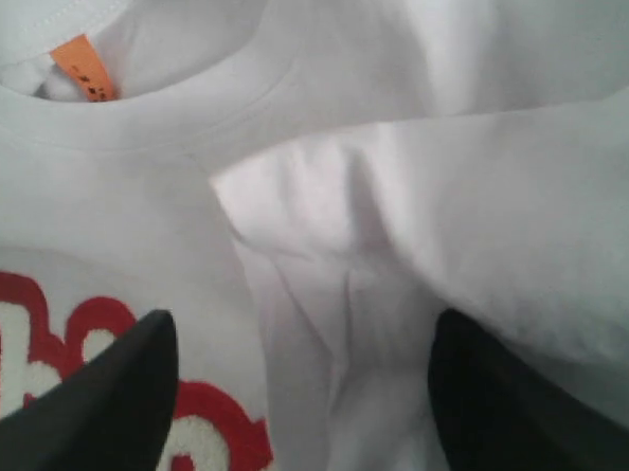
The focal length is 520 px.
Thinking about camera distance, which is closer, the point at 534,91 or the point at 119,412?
the point at 119,412

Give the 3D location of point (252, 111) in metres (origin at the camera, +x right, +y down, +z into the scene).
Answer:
(-0.019, -0.037, 0.154)

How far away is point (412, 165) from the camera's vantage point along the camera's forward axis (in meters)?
0.110

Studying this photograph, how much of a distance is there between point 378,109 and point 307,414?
0.262 feet

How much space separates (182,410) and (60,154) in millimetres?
103

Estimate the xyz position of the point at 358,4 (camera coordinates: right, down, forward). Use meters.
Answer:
(0.010, -0.052, 0.115)

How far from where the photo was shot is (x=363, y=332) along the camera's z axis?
12.9 cm

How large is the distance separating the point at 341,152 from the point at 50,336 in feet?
0.505

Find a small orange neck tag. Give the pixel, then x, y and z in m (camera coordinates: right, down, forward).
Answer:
(84, 69), at (-0.082, -0.059, 0.184)

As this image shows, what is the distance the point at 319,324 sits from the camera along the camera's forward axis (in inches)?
5.29

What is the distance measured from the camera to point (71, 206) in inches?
7.63

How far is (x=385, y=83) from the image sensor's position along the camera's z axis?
12.3 centimetres

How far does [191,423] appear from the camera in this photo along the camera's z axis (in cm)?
17.1

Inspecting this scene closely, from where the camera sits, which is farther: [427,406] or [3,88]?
[3,88]

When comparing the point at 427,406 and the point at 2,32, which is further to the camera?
the point at 2,32

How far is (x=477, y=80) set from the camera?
0.376 feet

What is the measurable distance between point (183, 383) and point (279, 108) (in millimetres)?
93

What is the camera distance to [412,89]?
118 mm
